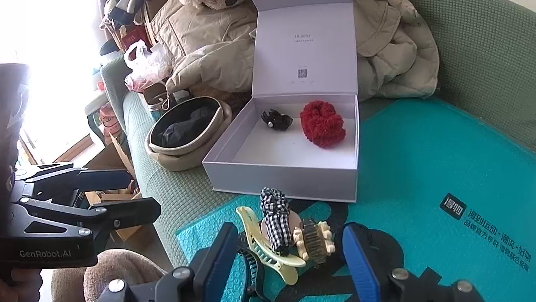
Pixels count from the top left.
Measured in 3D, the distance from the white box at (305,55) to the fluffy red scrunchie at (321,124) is 0.18 meters.
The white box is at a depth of 0.45 meters.
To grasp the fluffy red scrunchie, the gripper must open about 0.07 meters.
